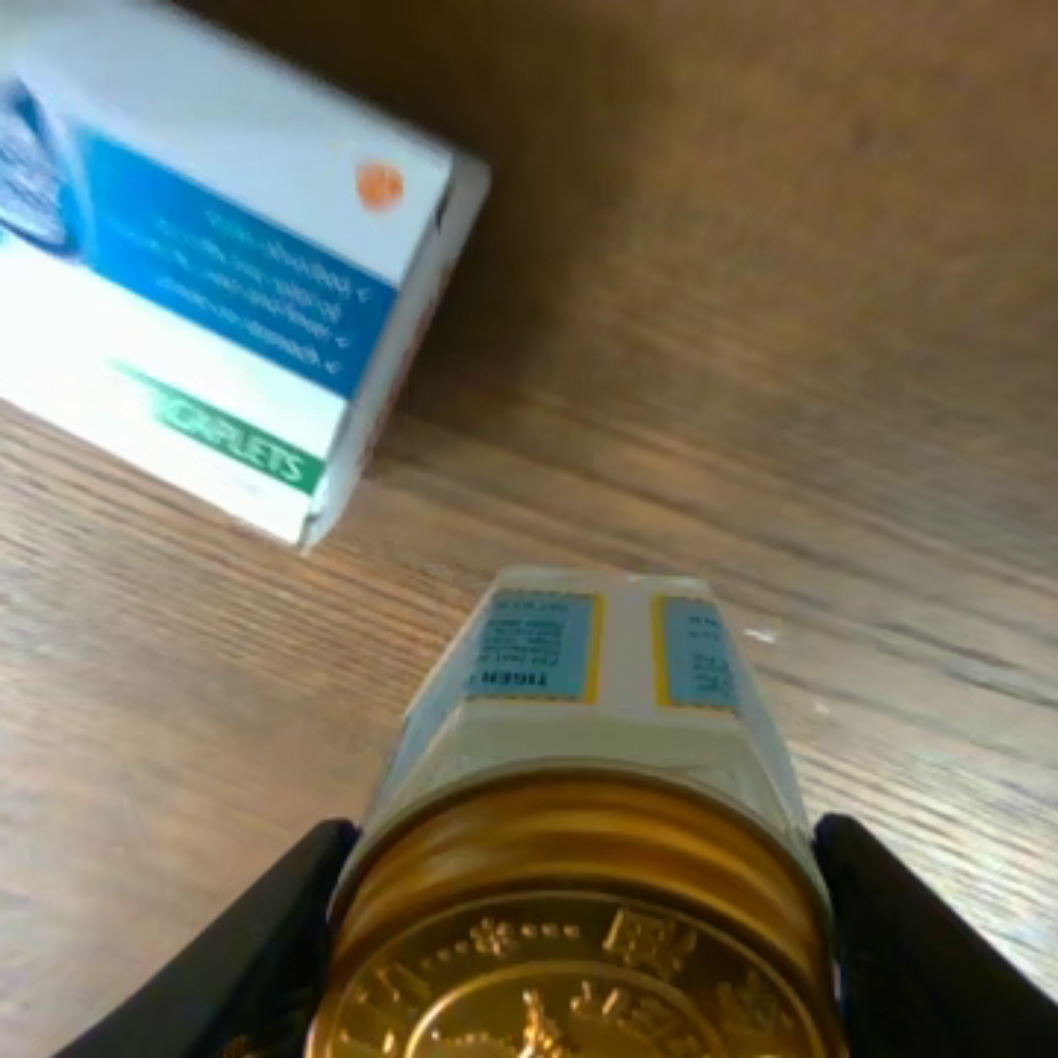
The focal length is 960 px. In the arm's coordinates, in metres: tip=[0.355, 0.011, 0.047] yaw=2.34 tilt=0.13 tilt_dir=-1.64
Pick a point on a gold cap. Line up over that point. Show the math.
Gold cap: pixel (583, 921)
Where the gripper would land: (623, 622)
Gap right in the picture: about 0.002 m
Gap up in the picture: about 0.013 m (measured in the arm's xy plane; from this camera angle, the point appears below the landing spot)
Picture right, in the arm's axes = (cos(yaw), sin(yaw)) = (cos(2.34), sin(2.34)) = (-0.696, 0.718)
Picture up, in the arm's axes = (-sin(yaw), cos(yaw)) = (-0.718, -0.696)
Move = gap right * picture right + gap up * picture up = 0.002 * (-0.696, 0.718) + 0.013 * (-0.718, -0.696) = (-0.011, -0.008) m
Target = tip + move = (0.355, 0.011) + (-0.011, -0.008) = (0.344, 0.003) m
Length of the move = sqrt((-0.011)^2 + (-0.008)^2) = 0.014 m
Lined up to begin with (within 0.02 m)? 0.014 < 0.02, so yes
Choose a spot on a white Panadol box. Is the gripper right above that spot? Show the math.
White Panadol box: pixel (42, 177)
Where the gripper would land: (623, 622)
Gap right in the picture: about -0.061 m
Gap up in the picture: about 0.065 m
Picture right, in the arm's axes = (cos(yaw), sin(yaw)) = (cos(2.34), sin(2.34)) = (-0.696, 0.718)
Picture up, in the arm's axes = (-sin(yaw), cos(yaw)) = (-0.718, -0.696)
Move = gap right * picture right + gap up * picture up = -0.061 * (-0.696, 0.718) + 0.065 * (-0.718, -0.696) = (-0.004, -0.089) m
Target = tip + move = (0.355, 0.011) + (-0.004, -0.089) = (0.351, -0.078) m
Length of the move = sqrt((-0.004)^2 + (-0.089)^2) = 0.089 m
Lined up (within 0.02 m)? 0.089 >= 0.02, so no
